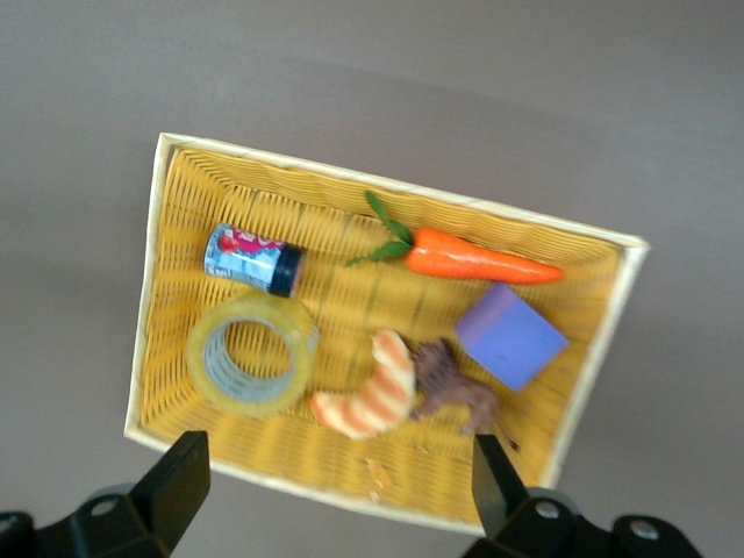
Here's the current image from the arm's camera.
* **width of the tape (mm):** 110
